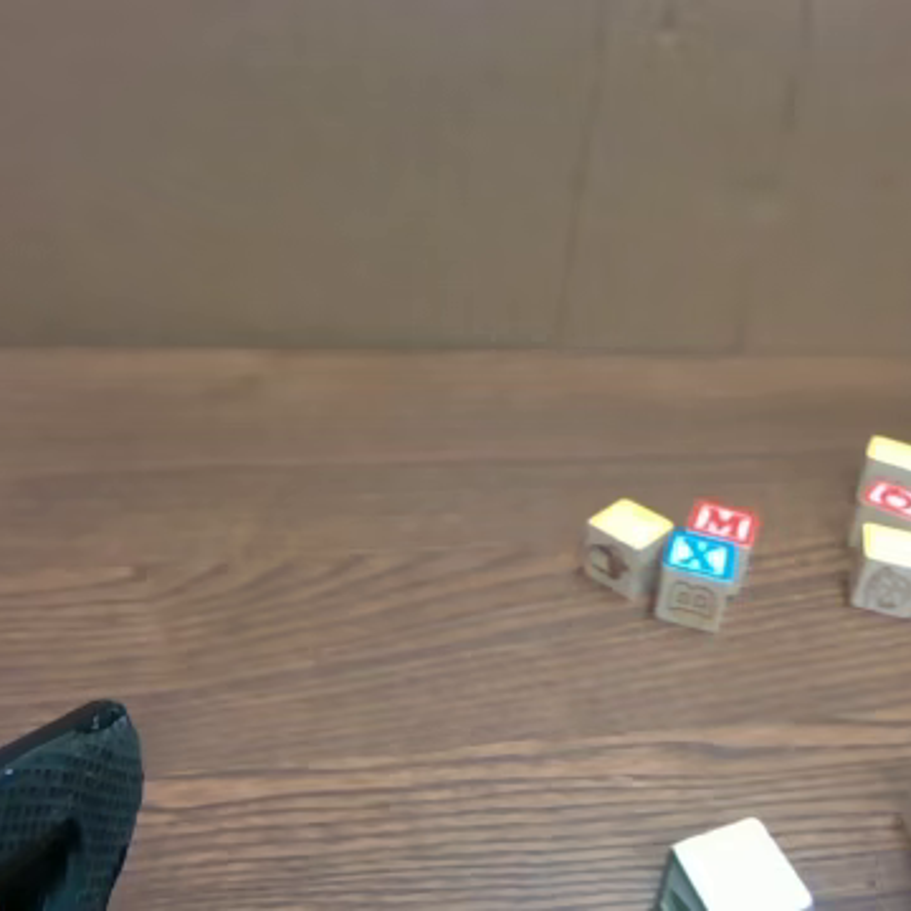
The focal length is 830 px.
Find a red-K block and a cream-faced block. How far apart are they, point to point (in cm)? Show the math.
Red-K block: at (722, 522), depth ~ 39.6 cm
Cream-faced block: at (628, 530), depth ~ 38.2 cm
Offset in the image plane ~ 4.6 cm
Depth offset = 39.6 - 38.2 = 1.4 cm
Distance = sqrt(offset in the image plane**2 + depth offset**2) = sqrt(4.6**2 + 1.4**2) = 4.8 cm
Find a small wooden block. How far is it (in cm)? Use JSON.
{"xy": [730, 874], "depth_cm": 23.5}
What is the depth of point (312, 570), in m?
0.383
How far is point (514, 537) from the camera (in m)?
0.420
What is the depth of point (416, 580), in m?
0.385
